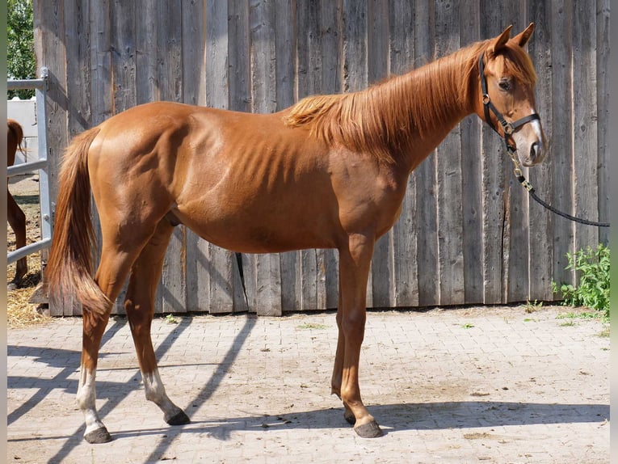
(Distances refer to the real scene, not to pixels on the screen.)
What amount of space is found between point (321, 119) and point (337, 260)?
264 centimetres

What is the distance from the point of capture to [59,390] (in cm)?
467

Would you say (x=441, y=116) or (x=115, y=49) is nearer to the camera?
(x=441, y=116)

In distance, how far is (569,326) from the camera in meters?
6.14

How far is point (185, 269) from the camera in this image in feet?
21.6

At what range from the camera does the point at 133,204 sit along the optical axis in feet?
12.5

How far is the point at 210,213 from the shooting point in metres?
3.91

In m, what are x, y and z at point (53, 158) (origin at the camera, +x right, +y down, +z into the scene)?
(-2.34, -0.68, 6.44)

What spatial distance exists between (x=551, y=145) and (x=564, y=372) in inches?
101

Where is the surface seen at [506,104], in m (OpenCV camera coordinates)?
(1.06, -0.68, 3.77)

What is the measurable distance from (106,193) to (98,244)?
276cm

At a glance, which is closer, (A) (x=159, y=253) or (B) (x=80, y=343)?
(A) (x=159, y=253)

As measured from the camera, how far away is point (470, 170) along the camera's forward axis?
262 inches

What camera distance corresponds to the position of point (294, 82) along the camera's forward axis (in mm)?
6492

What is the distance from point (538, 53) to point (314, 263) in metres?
2.87

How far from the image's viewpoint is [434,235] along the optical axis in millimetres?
6673

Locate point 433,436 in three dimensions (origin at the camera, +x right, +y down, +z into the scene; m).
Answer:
(0.67, 1.11, 3.81)

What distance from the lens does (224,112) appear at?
418cm

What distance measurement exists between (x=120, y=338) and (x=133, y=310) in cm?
205

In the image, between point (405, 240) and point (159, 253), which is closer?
point (159, 253)

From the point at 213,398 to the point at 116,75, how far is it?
11.0 ft
